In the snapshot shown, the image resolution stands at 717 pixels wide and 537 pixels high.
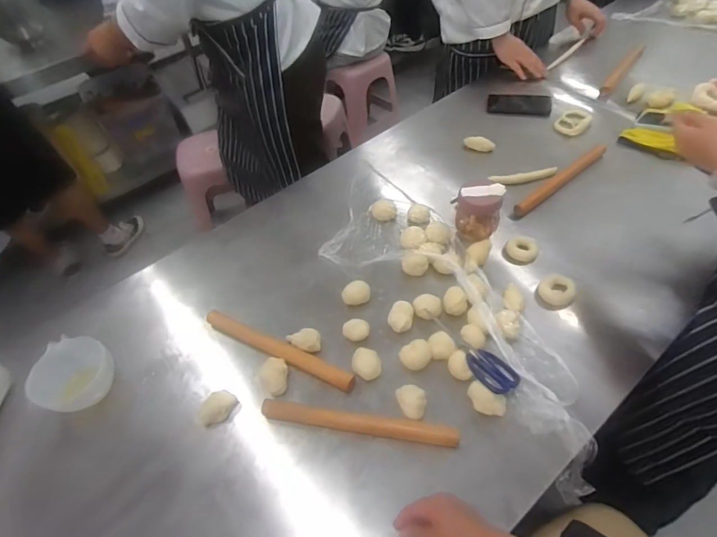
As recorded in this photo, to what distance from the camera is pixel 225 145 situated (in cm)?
144.1

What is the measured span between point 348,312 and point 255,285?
0.667ft

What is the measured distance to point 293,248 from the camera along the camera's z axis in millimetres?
914

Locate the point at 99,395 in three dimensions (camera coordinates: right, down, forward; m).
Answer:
(-0.421, 0.206, 0.697)

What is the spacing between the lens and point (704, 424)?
29.21 inches

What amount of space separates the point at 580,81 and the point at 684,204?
0.614 meters

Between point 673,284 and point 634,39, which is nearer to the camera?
point 673,284

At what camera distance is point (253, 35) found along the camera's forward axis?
1.020 m

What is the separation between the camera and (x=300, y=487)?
1.988 feet

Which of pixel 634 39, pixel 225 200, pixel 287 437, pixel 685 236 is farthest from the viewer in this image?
pixel 225 200

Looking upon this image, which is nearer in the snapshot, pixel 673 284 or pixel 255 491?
pixel 255 491

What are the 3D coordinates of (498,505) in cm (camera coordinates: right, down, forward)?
(18.5, 31.4, 56.6)

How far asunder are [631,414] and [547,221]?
1.353 feet

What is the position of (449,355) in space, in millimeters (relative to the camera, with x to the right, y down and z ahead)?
(148, 142, 695)

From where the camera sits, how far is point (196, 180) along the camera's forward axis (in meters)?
1.670

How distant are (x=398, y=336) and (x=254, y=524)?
34.8 cm

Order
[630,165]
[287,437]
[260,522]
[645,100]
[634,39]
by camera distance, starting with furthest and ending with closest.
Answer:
[634,39]
[645,100]
[630,165]
[287,437]
[260,522]

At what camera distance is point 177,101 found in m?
2.147

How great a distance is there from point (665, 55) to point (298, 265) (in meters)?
1.304

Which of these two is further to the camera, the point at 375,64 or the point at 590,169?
the point at 375,64

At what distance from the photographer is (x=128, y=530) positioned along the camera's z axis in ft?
1.919

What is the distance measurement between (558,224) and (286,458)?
0.711 m

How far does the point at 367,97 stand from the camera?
2.211 m
